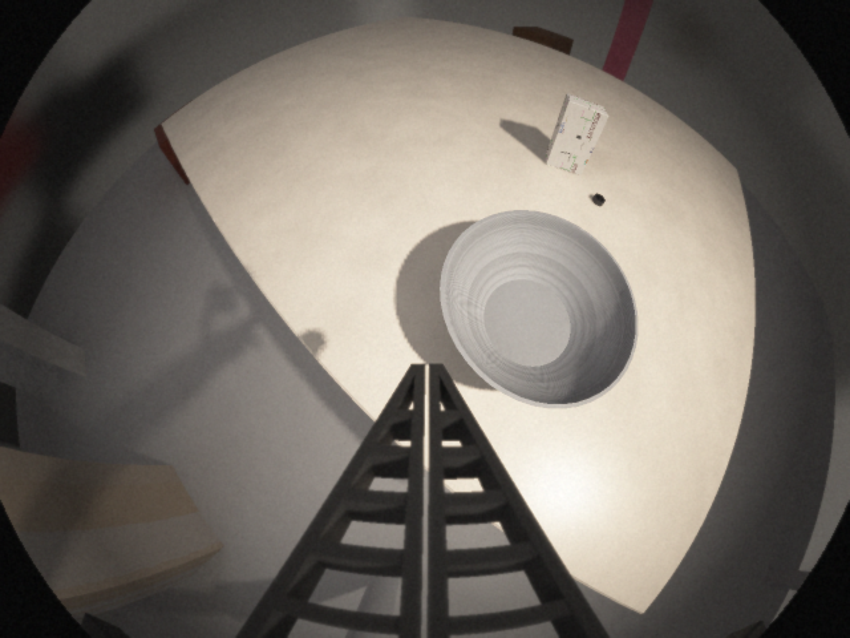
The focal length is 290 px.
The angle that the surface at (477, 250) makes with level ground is 56 deg.
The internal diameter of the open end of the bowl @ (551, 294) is 12.8 centimetres.
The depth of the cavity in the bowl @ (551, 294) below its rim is 4.2 centimetres.
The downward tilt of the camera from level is 68 deg.
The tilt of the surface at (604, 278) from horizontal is 58 deg.
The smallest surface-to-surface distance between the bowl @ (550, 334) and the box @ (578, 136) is 13.2 centimetres.
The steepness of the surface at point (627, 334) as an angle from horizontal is 64 deg.
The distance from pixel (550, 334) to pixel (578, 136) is 21.0 centimetres.
